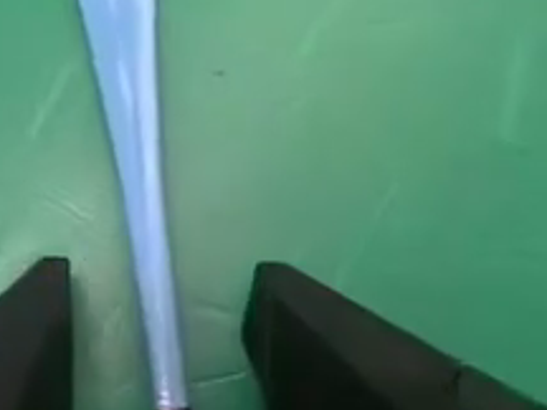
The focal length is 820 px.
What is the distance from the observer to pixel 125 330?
9.9 cm

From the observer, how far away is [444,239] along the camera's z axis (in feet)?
0.350

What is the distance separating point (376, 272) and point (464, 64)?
0.031 m

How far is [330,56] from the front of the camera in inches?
4.36

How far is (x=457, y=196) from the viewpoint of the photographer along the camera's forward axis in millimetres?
108

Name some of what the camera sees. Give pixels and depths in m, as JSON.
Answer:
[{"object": "light blue-handled spoon", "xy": [122, 24], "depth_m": 0.106}]

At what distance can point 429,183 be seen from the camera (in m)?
0.108

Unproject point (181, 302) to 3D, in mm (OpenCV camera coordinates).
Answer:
(-11, 12, 101)

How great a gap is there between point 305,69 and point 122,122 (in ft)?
0.082

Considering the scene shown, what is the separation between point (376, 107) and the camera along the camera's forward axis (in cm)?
11.0

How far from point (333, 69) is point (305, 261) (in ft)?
0.085

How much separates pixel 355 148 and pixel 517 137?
0.81 inches

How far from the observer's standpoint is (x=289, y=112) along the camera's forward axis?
0.354 ft

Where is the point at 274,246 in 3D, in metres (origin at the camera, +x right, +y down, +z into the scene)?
(0.000, 0.005, 0.104)

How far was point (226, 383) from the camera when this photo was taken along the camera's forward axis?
99mm
